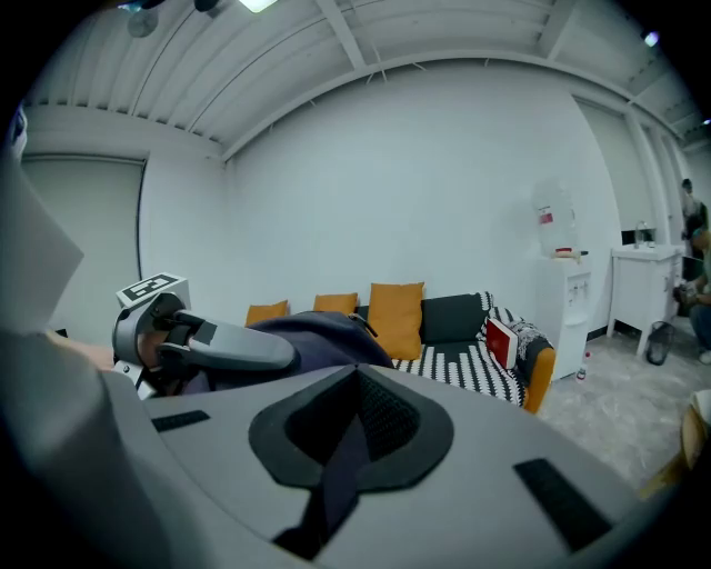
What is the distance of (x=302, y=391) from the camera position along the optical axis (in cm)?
7.1

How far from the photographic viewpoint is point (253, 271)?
5.800ft

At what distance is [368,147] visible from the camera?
1.15m

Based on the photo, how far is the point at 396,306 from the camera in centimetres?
108.0

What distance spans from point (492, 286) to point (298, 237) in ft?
5.38

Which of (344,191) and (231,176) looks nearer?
(344,191)

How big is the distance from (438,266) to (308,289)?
44.02 inches

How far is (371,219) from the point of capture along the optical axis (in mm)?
1235

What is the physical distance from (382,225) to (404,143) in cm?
67.8

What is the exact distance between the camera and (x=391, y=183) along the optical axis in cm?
114.3

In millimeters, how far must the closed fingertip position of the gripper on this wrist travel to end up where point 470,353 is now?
1046

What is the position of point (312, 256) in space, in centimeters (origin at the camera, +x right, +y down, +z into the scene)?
(-39.2, -23.2, 145.8)

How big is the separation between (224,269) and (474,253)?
8.707 feet

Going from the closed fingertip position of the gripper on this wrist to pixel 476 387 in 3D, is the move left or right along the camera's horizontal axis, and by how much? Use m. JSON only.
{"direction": "right", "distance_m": 0.525}

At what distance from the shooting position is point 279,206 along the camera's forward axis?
4.987 ft

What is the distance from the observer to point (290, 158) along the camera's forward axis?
1.41 metres

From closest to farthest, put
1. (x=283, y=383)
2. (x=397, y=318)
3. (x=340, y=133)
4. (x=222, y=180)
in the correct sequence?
(x=283, y=383), (x=397, y=318), (x=340, y=133), (x=222, y=180)

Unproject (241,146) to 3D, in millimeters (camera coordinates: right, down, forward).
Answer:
(-1416, -1675, 1483)

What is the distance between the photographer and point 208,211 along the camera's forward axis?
1523 mm

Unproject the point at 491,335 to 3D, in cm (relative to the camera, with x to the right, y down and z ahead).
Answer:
(73.9, 29.0, 75.5)

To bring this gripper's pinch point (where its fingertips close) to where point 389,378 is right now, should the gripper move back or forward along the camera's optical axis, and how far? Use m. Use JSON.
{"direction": "back", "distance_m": 0.019}

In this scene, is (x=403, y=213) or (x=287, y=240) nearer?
(x=403, y=213)

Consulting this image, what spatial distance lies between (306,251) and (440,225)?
112.8 centimetres

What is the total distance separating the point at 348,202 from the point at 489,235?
3.537ft

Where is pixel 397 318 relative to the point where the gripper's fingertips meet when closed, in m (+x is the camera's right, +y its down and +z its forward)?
(0.263, 0.177, 0.932)

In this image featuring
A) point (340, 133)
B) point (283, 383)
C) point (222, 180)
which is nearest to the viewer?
point (283, 383)

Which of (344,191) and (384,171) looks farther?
(344,191)
